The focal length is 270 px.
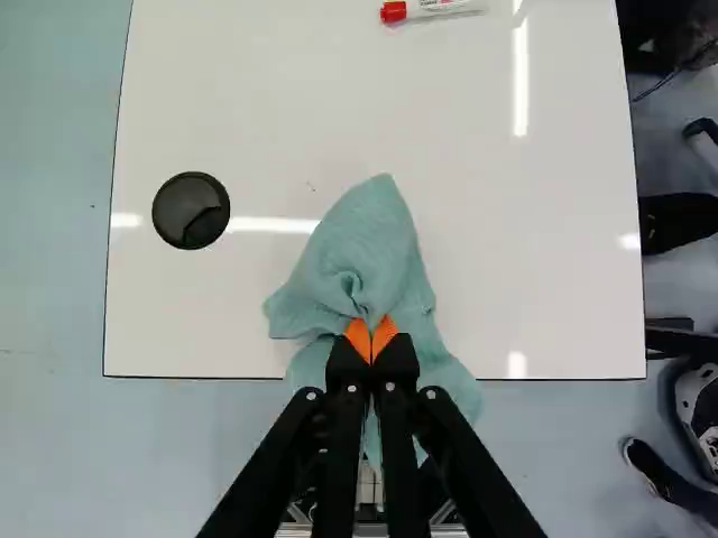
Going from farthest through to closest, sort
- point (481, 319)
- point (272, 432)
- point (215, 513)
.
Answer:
point (481, 319) > point (272, 432) > point (215, 513)

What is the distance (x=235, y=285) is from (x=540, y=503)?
1.404 m

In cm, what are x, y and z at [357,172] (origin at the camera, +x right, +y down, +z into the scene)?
(-1.3, -12.2, 30.6)

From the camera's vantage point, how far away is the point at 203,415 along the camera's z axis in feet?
3.428

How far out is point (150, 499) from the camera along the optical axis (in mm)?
1029

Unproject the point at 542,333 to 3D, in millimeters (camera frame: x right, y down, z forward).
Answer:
(190, 60, 292)

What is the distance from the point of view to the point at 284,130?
30.9 cm

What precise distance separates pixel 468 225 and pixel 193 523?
1.485m

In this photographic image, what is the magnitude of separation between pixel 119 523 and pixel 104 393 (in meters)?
0.528

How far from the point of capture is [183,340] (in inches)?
11.85

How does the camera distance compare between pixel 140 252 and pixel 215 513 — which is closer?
pixel 215 513

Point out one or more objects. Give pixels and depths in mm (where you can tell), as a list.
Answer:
- towel [371, 252]
- round black cap [191, 210]: 305 mm
- red-capped marker [433, 10]

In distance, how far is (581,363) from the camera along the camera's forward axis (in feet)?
0.949

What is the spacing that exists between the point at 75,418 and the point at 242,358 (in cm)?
137.7

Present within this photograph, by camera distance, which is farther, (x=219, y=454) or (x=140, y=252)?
(x=219, y=454)

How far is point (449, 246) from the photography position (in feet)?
0.986

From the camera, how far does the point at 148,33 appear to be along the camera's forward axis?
315 millimetres

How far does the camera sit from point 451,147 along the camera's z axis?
12.00 inches
